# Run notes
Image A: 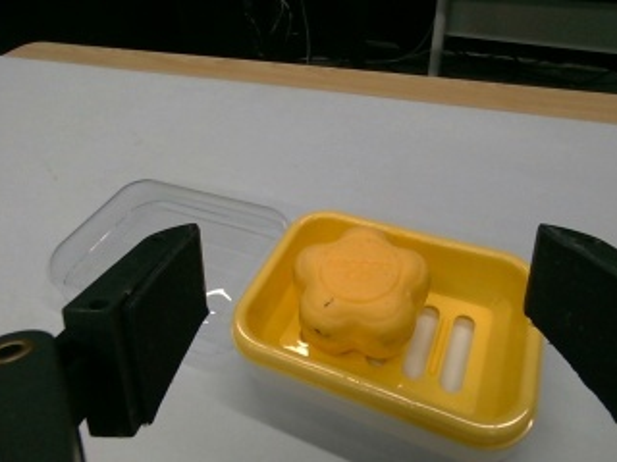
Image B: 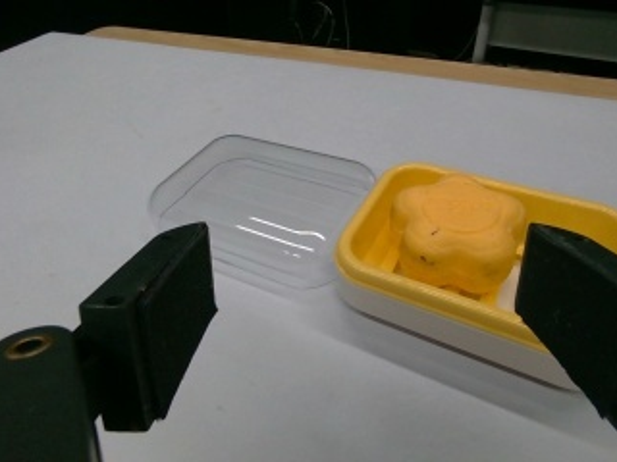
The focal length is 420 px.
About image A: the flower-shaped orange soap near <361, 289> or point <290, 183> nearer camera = flower-shaped orange soap near <361, 289>
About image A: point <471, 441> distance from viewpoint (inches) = 5.8
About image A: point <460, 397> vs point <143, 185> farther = point <143, 185>
